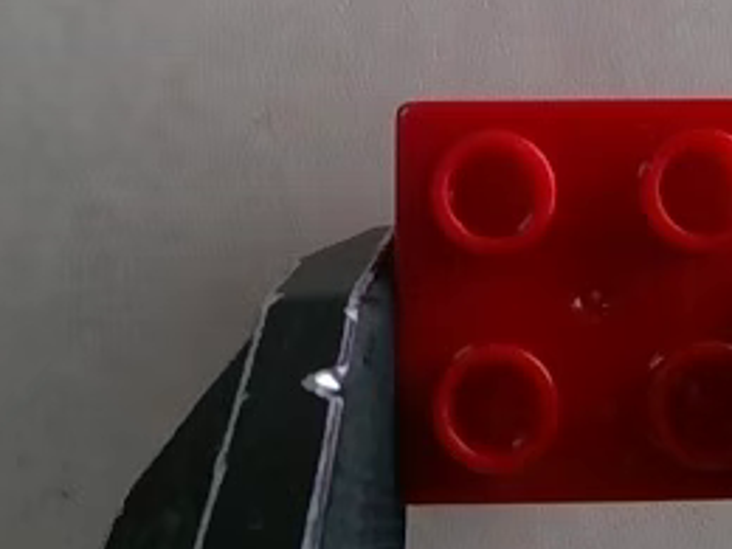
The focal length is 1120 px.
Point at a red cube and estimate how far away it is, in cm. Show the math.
Pixel: (589, 249)
Opposite edges: (591, 103), (595, 500)
Apparent size = √((595 - 591)² + (500 - 103)²) = 397 px
Actual size ≈ 3.0 cm
Depth = focal length × actual size / apparent size = 1120 × 3.0 / 397 = 8.5 cm
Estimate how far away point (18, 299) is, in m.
0.12
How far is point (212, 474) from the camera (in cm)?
6.5
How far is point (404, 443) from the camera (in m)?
0.08
